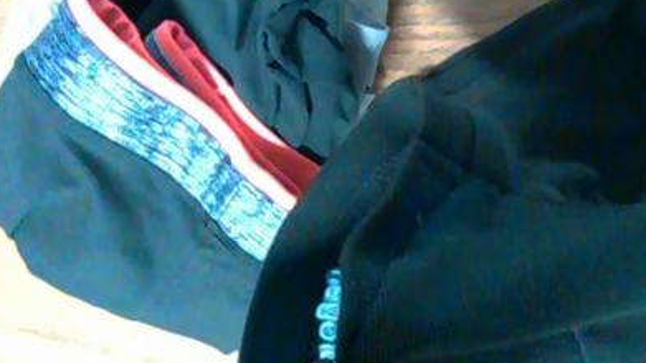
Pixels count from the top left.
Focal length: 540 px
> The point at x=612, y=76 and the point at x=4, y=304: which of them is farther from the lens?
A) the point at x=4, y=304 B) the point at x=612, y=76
A)
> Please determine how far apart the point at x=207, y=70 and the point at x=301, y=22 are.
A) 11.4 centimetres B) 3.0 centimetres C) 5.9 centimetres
C)
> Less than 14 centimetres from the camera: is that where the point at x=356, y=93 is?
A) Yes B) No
B)
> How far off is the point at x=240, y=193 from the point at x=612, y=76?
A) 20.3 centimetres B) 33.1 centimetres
A)
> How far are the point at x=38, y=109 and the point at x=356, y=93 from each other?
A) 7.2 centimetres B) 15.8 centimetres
B)
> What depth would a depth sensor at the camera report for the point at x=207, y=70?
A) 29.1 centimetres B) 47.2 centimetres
A)
